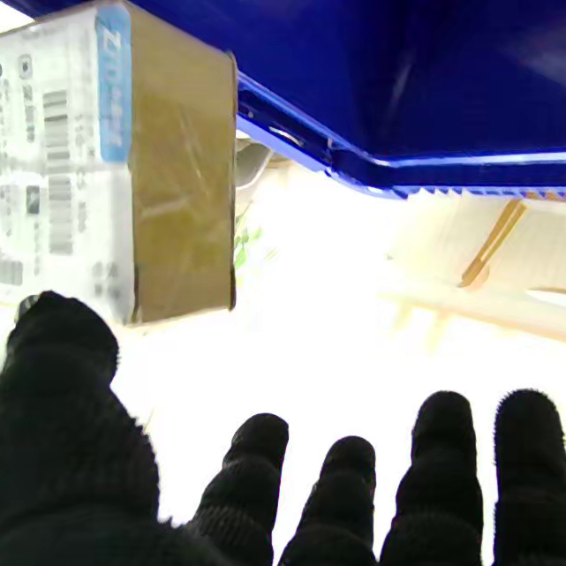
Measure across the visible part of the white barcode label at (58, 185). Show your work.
Real span: about 4.3 cm
Opposite edges: (54, 91), (61, 254)
Apparent span = sqrt((61 - 54)^2 + (254 - 91)^2) = 163 px
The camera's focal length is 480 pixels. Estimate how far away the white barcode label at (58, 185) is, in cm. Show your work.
Depth = focal length * real span / apparent span = 480 * 4.3 / 163 = 12.7 cm
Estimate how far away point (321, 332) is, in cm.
74.0
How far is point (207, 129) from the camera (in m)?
0.14
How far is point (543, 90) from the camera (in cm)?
22.0
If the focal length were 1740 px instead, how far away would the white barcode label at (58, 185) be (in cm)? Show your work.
Depth = focal length * real span / apparent span = 1740 * 4.3 / 163 = 45.9 cm
